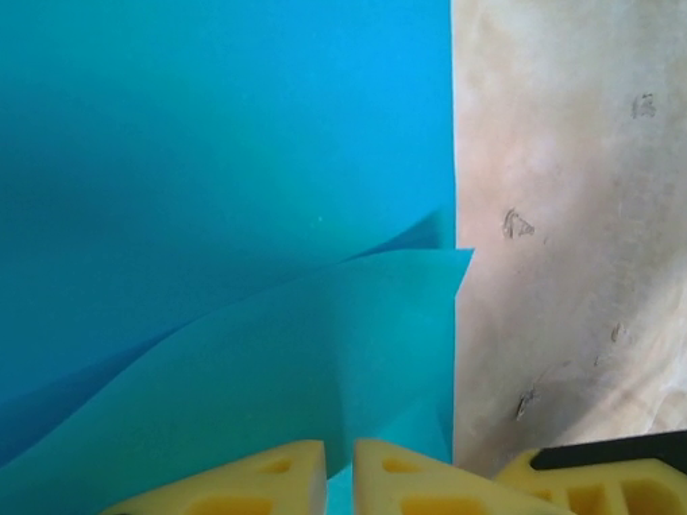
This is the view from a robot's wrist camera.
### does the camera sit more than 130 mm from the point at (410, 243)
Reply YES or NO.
NO

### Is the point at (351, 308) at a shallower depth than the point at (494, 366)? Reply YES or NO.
YES

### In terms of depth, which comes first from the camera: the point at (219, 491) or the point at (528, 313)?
The point at (219, 491)

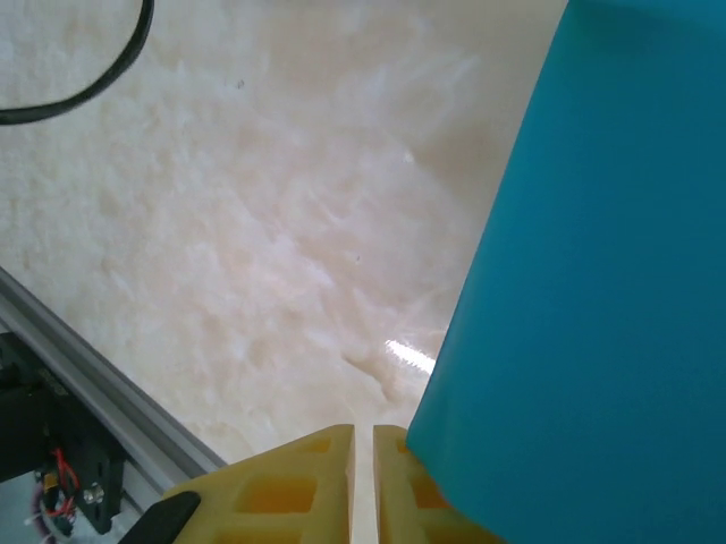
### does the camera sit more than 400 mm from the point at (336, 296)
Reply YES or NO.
NO

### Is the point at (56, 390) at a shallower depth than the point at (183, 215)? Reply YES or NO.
NO

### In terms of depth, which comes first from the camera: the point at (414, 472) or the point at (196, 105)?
The point at (414, 472)

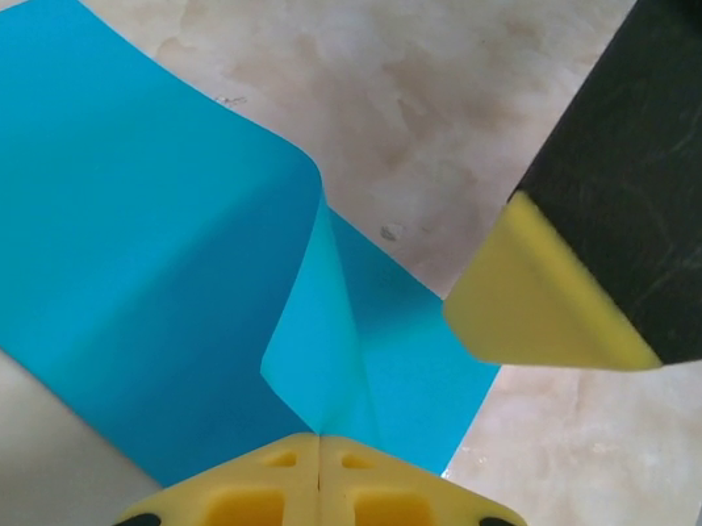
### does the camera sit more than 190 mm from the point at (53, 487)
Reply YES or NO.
NO

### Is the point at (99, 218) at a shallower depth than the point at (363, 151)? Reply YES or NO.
YES

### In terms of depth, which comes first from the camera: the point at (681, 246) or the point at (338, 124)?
The point at (681, 246)

